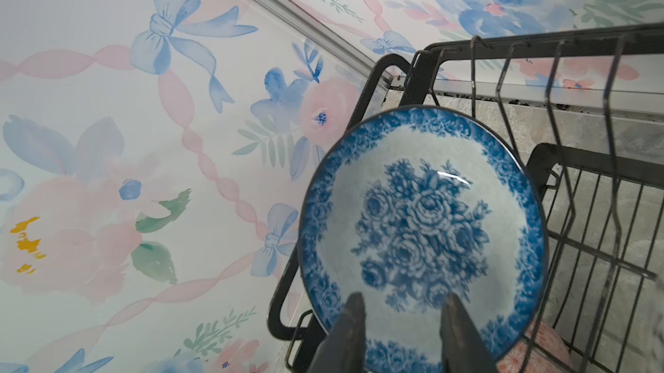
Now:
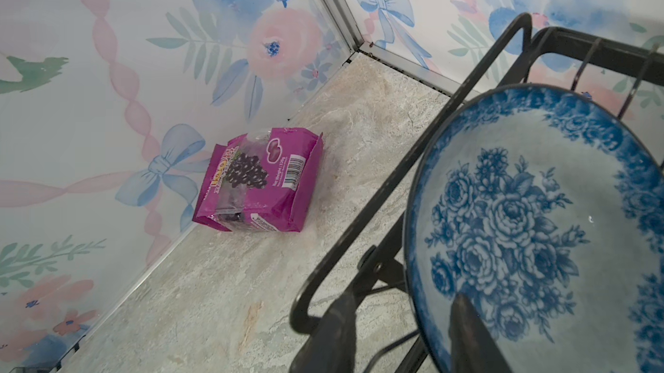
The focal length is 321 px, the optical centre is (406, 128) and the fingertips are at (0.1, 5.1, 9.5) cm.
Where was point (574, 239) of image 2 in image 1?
[482, 212]
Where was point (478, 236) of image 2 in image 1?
[404, 233]
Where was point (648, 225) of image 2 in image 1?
[513, 187]
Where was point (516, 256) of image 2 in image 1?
[440, 240]
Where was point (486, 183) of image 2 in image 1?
[401, 189]
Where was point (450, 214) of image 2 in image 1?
[375, 224]
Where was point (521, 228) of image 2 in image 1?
[441, 215]
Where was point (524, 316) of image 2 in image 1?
[449, 287]
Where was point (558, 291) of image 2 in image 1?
[476, 259]
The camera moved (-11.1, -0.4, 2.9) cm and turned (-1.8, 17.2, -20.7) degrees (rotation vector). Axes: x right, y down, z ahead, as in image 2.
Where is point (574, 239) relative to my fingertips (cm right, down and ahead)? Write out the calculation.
In image 1: (482, 212)
Lens distortion: small
Corrected for the turn = (482, 212) rotated by (1.8, -17.2, 20.7) degrees = (354, 204)
Shift in x = 354 - 574 = -220 px
Pixels from centre = 354 - 406 = -52 px
Depth = (focal length * move right - pixels from centre * move ahead) / shift = (321 * (-11.1) - (-52) * 2.9) / (-220) = (-3563.1 - (-150.8)) / (-220) = -3412.3 / (-220) = 15.5 cm
Right of the camera ≈ 8.2 cm
Down from the camera ≈ 5.0 cm
From the fingertips = (right, down, depth) - fingertips = (8.2, 5.0, 15.5) - (0.1, 5.1, 9.5) = (8.1, -0.1, 6.0) cm
Between the fingers? no
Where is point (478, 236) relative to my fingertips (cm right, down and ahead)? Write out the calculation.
In image 1: (404, 233)
Lens distortion: small
Corrected for the turn = (404, 233) rotated by (1.8, -17.2, 20.7) degrees = (269, 203)
Shift in x = 269 - 478 = -209 px
Pixels from centre = 269 - 406 = -137 px
Depth = (focal length * move right - pixels from centre * move ahead) / shift = (321 * (-11.1) - (-137) * 2.9) / (-209) = (-3563.1 - (-397.3)) / (-209) = -3165.8 / (-209) = 15.1 cm
Right of the camera ≈ 3.4 cm
Down from the camera ≈ 4.8 cm
From the fingertips = (right, down, depth) - fingertips = (3.4, 4.8, 15.1) - (0.1, 5.1, 9.5) = (3.3, -0.3, 5.6) cm
Between the fingers? no
